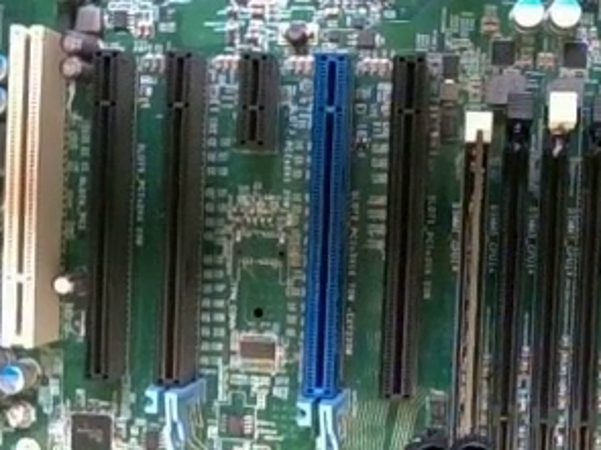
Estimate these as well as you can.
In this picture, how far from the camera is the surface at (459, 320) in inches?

8 inches.

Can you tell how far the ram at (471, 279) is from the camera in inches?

8 inches.

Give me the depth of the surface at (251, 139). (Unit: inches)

8 inches.

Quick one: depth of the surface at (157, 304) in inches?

9 inches.

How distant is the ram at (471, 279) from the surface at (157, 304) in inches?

3 inches.

